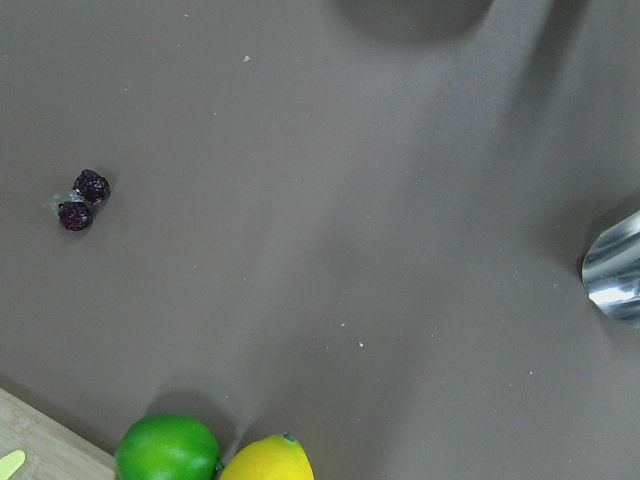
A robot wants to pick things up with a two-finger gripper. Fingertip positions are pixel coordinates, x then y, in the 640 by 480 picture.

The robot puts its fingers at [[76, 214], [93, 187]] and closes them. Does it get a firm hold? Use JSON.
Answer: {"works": false, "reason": "too_narrow"}

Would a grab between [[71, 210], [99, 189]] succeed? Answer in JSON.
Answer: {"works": false, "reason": "too_narrow"}

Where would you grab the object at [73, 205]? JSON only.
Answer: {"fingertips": [[72, 178], [104, 230]]}

